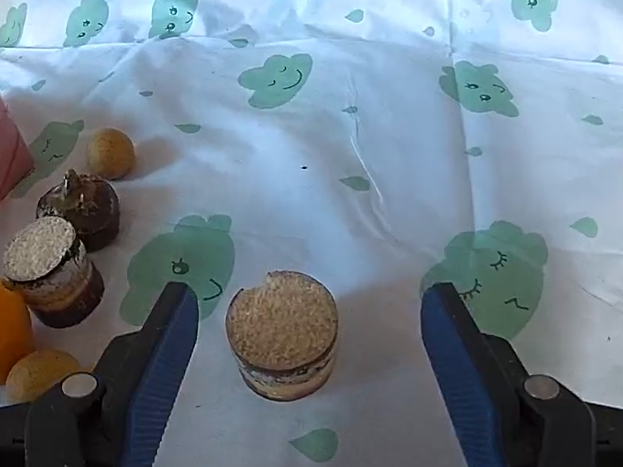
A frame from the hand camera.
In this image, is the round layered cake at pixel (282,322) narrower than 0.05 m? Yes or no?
yes

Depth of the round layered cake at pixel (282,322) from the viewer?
0.132 m

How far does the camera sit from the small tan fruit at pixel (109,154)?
0.221 m

